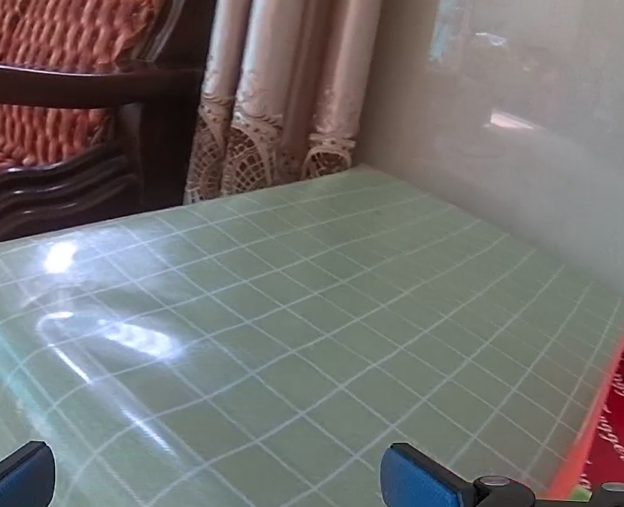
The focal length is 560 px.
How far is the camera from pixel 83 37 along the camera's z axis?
82.7 centimetres

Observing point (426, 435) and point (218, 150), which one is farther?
point (218, 150)

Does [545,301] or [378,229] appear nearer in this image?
[545,301]

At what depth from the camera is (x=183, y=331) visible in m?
0.31

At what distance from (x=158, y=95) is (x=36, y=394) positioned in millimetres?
563

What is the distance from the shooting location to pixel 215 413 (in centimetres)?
25.8

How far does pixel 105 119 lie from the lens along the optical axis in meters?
0.77

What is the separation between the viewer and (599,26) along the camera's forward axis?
1.765 feet

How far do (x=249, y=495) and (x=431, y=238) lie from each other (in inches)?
14.68

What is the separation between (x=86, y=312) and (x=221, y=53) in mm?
466

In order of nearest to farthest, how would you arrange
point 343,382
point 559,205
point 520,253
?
point 343,382 < point 520,253 < point 559,205

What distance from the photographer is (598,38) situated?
0.54m

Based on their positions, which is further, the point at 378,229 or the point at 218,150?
the point at 218,150

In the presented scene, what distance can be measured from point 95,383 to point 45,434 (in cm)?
3.6

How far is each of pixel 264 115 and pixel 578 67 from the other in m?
0.39

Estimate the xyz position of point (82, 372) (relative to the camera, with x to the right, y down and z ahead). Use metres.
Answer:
(-0.114, 0.059, 0.257)

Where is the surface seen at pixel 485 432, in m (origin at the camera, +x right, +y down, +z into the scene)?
(0.102, 0.098, 0.297)

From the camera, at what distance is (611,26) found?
529 mm

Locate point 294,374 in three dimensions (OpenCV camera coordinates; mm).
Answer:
(-9, 66, 301)

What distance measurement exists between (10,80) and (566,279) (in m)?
0.63

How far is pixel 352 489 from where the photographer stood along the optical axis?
0.777 ft

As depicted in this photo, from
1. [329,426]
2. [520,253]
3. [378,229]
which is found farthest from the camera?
[520,253]

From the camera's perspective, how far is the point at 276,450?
0.811 ft
